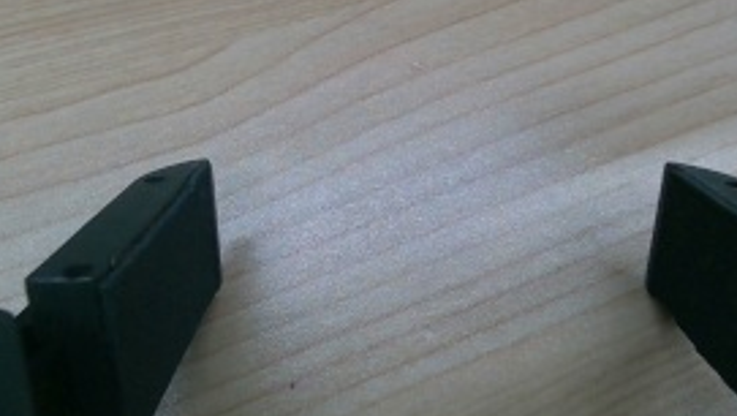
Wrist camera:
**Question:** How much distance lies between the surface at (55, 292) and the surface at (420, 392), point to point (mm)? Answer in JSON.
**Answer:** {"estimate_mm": 60}

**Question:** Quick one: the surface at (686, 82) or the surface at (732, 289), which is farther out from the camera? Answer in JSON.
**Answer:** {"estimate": "surface at (686, 82)"}

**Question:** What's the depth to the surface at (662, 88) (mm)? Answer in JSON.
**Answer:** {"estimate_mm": 123}

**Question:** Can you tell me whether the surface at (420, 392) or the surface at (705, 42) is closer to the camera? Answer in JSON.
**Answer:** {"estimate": "surface at (420, 392)"}

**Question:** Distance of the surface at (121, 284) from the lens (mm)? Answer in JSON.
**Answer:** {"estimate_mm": 65}

